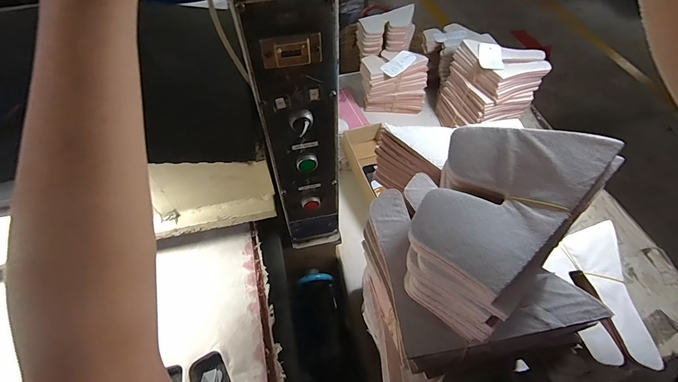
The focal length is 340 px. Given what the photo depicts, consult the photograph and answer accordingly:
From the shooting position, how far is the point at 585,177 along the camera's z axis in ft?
0.764

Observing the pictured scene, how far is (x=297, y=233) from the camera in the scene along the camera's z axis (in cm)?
65.1

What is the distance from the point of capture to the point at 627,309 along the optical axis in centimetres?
40.7

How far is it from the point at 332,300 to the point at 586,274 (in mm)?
490

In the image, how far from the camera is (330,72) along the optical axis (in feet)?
1.225

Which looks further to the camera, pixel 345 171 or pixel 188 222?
pixel 345 171

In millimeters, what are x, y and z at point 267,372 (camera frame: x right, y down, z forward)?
(-107, 269, 499)

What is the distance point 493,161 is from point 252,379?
45.1 centimetres

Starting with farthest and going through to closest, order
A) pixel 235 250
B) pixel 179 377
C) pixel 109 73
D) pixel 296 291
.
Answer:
1. pixel 296 291
2. pixel 235 250
3. pixel 179 377
4. pixel 109 73

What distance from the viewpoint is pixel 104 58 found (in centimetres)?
17.1

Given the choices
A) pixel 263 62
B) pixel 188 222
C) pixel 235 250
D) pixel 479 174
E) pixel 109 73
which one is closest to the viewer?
pixel 109 73

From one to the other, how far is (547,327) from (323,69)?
1.042 feet

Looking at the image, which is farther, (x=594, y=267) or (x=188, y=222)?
(x=188, y=222)

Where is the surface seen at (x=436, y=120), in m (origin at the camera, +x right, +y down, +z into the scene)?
(0.312, -0.225, 1.072)

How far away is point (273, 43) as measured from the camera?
32.6 centimetres

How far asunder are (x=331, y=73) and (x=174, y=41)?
1.163 feet

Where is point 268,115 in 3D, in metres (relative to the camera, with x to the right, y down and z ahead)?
(-0.085, -0.091, 0.402)

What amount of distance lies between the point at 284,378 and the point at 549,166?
0.460 meters

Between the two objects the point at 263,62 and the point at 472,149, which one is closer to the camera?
the point at 472,149

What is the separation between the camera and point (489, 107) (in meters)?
0.834

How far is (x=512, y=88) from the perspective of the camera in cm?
80.8

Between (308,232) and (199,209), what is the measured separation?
0.203m

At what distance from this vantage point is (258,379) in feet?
1.606
